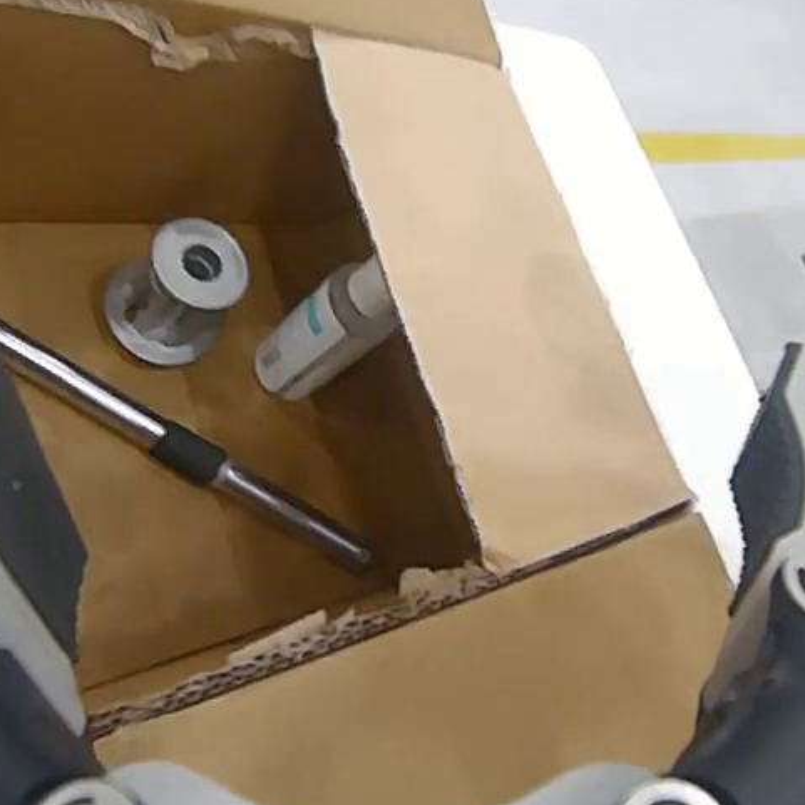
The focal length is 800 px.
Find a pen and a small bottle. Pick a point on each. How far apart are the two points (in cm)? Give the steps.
Pen: at (226, 472), depth ≈ 38.6 cm
Small bottle: at (313, 332), depth ≈ 38.7 cm
Gap in the image plane ≈ 8.0 cm
Depth gap = 38.7 − 38.6 = 0.1 cm
Total distance = √(gap in the image plane² + depth gap²) = √(8.0² + 0.1²) = 8.0 cm
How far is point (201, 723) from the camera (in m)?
0.196
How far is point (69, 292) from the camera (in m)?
0.393
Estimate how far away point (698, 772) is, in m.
0.066
